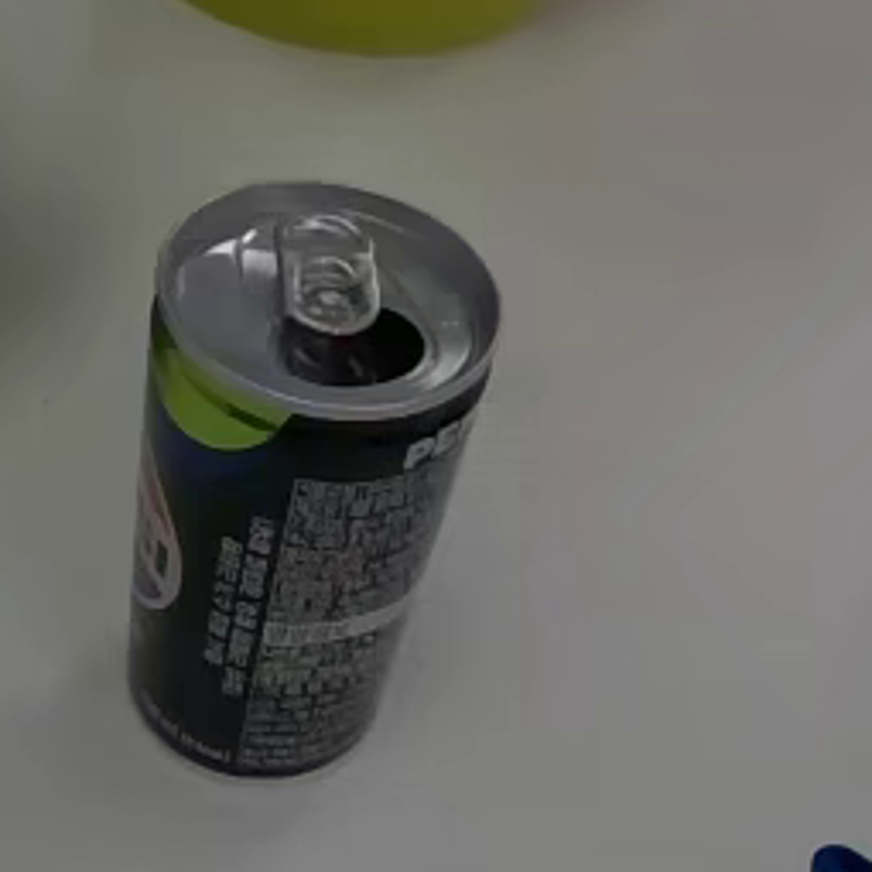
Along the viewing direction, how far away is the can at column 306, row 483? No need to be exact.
The camera is 19 centimeters from the can at column 306, row 483.

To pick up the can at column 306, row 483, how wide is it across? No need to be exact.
I'd estimate 5 centimeters.

